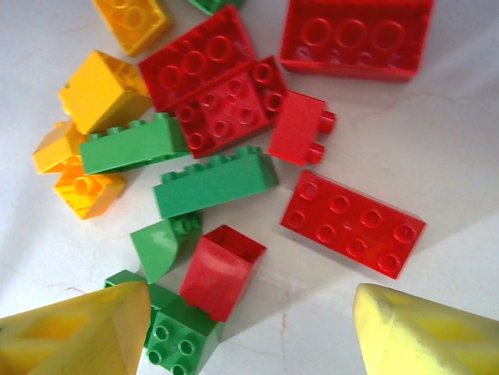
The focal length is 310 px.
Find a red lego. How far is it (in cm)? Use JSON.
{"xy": [373, 233], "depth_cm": 14.8}
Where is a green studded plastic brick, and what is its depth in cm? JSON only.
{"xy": [242, 175], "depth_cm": 15.4}
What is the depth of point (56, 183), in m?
0.202
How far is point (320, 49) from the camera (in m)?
0.147
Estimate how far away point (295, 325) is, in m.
0.186
